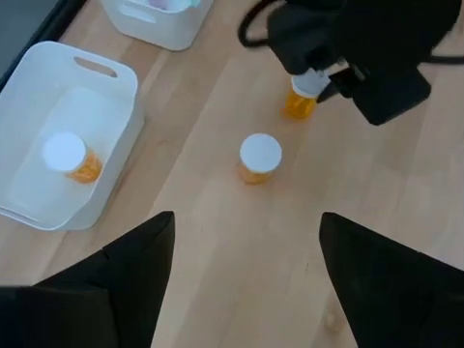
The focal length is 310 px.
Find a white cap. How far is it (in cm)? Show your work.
Location: (261, 150)
Edges: (240, 153), (281, 153)
Size in the image = 281 - 240 = 41 px
True size: about 4.7 cm
Distance = focal length * true size / size in the image = 310 * 4.7 / 41 = 35.5 cm
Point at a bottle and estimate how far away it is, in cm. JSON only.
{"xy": [308, 83], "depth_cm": 36.2}
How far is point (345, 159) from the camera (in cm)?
41.8
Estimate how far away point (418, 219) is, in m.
0.396
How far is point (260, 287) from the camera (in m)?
0.370
